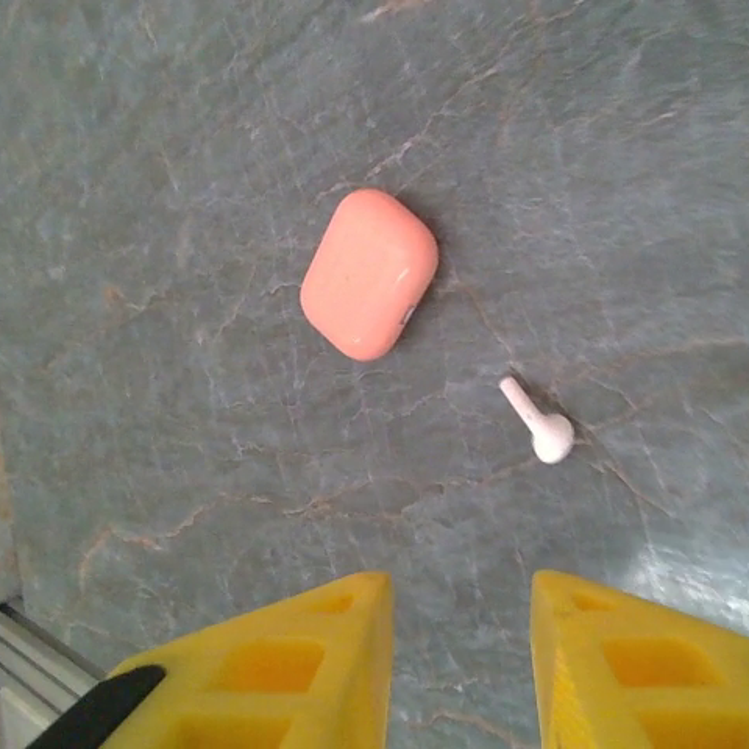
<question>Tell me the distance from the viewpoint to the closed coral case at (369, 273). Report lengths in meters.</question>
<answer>0.216 m</answer>
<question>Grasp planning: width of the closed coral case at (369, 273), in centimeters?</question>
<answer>4.3 cm</answer>
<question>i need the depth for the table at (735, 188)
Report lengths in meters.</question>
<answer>0.168 m</answer>
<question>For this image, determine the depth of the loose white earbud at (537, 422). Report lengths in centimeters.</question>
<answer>20.0 cm</answer>
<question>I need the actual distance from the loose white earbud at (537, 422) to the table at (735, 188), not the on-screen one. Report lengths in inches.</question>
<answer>3.6 in</answer>
